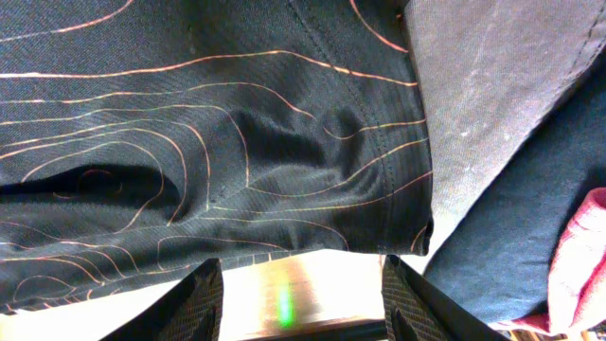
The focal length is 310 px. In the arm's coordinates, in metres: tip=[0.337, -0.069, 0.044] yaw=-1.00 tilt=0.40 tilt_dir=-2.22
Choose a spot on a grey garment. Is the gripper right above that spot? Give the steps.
Grey garment: pixel (504, 52)
Spot straight below the gripper: (285, 177)
Gap right in the picture ≈ 0.069 m
Gap up in the picture ≈ 0.051 m
Picture right, in the arm's axes = (cos(yaw), sin(yaw)) = (cos(-1.00), sin(-1.00)) = (0.540, -0.841)
Picture up, in the arm's axes = (-sin(yaw), cos(yaw)) = (0.841, 0.540)
Move = gap right * picture right + gap up * picture up = 0.069 * (0.540, -0.841) + 0.051 * (0.841, 0.540) = (0.080, -0.030) m
New position = tip + move = (0.337, -0.069) + (0.080, -0.030) = (0.417, -0.099) m
Length of the move = sqrt(0.080^2 + (-0.030)^2) = 0.085 m
Lined up (within 0.02 m)? 0.085 >= 0.02, so no
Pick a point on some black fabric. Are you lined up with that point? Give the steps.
Black fabric: pixel (213, 131)
Spot straight below the gripper: (285, 177)
Gap right in the picture ≈ -0.024 m
Gap up in the picture ≈ 0.021 m
Picture right, in the arm's axes = (cos(yaw), sin(yaw)) = (cos(-1.00), sin(-1.00)) = (0.540, -0.841)
Picture up, in the arm's axes = (-sin(yaw), cos(yaw)) = (0.841, 0.540)
Move = gap right * picture right + gap up * picture up = -0.024 * (0.540, -0.841) + 0.021 * (0.841, 0.540) = (0.005, 0.032) m
New position = tip + move = (0.337, -0.069) + (0.005, 0.032) = (0.342, -0.037) m
Length of the move = sqrt(0.005^2 + 0.032^2) = 0.032 m
Lined up (within 0.02 m)? 0.032 >= 0.02, so no
